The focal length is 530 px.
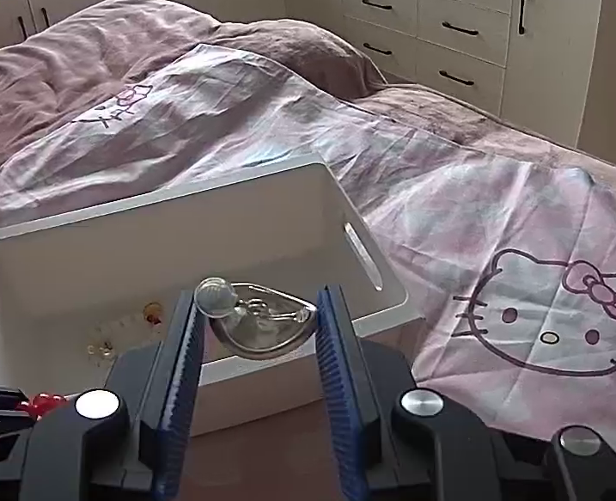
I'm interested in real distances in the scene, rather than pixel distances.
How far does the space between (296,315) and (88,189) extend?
1.587ft

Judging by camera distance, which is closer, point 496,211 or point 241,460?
point 241,460

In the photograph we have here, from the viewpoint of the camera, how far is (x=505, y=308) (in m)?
0.424

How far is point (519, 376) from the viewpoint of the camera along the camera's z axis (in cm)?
37.6

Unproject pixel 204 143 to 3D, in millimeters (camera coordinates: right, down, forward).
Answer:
(-123, -126, 615)

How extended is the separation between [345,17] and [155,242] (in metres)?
1.689

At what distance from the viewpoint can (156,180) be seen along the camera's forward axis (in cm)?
57.3

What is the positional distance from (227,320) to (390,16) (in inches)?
70.80

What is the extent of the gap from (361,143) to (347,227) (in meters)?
0.188

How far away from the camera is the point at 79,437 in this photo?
73mm

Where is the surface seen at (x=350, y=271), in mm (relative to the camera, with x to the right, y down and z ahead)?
(36, 17, 439)

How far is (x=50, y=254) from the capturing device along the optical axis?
0.400m

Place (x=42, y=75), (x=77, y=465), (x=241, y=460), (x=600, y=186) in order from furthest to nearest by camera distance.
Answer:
(x=42, y=75) > (x=600, y=186) > (x=241, y=460) > (x=77, y=465)

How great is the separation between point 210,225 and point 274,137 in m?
0.209

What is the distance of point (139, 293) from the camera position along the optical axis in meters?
0.464

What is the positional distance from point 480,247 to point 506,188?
0.316 ft

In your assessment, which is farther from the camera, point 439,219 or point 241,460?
point 439,219

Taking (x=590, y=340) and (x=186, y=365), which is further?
(x=590, y=340)

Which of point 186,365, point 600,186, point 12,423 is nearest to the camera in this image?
point 186,365

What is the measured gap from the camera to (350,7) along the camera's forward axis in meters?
1.807

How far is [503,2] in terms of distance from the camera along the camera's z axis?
4.361 ft

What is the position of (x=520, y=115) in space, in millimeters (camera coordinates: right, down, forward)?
(662, -394, 1502)

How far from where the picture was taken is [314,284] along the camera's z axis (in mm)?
472
